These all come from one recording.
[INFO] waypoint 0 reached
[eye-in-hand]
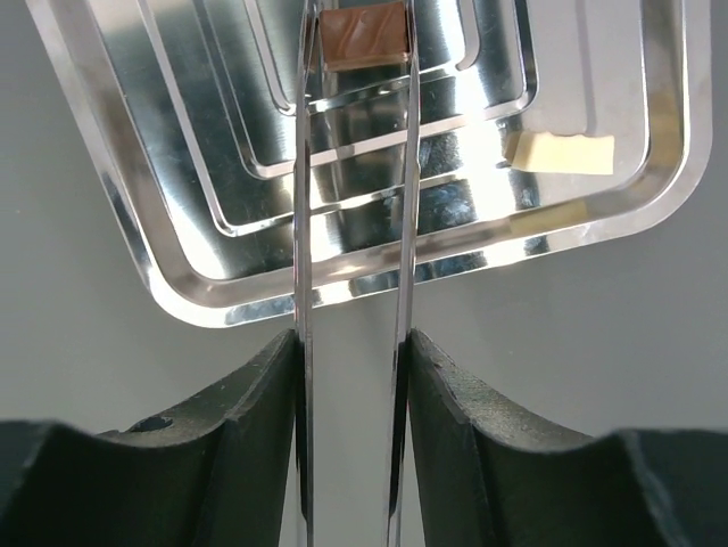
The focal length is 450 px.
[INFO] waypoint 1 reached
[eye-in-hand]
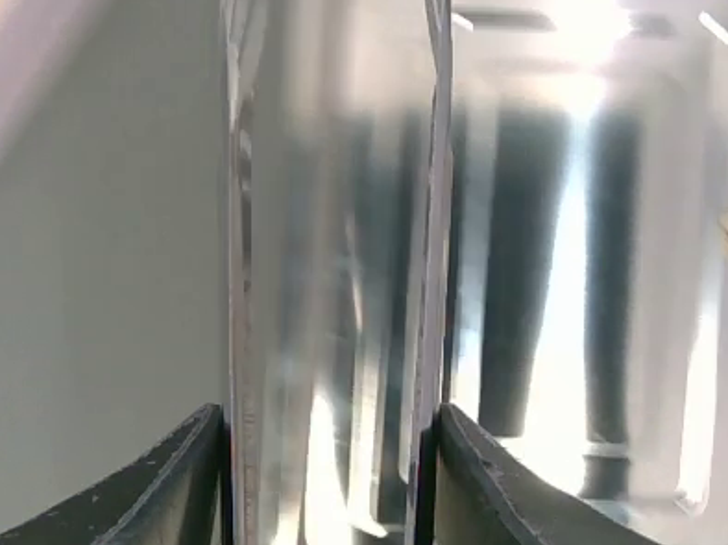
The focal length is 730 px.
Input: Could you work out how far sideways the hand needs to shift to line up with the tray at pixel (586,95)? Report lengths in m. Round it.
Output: Probably 0.11m to the right.
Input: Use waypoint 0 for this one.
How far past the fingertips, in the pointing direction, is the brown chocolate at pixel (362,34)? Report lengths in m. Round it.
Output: 0.11m more.
